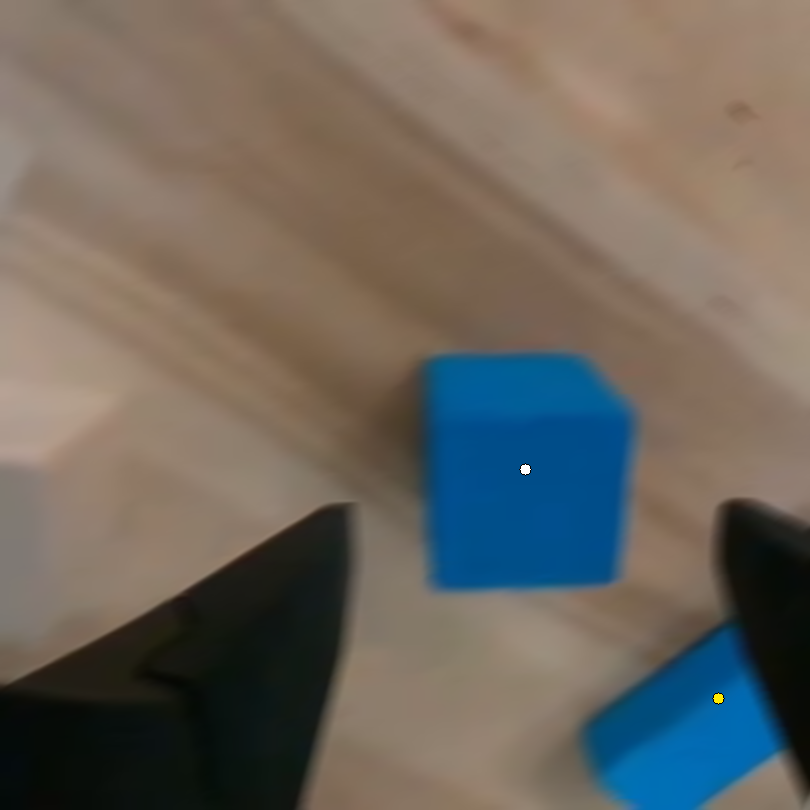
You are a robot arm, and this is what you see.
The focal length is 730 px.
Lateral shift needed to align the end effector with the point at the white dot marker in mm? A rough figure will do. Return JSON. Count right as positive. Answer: {"right_mm": -3}
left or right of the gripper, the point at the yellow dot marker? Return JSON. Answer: {"estimate": "right"}
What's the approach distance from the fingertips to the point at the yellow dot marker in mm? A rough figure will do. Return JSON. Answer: {"estimate_mm": 24}
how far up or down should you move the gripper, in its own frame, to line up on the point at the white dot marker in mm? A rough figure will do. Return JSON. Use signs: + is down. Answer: {"down_mm": -9}
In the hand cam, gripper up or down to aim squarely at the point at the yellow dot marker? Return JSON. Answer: {"estimate": "down"}
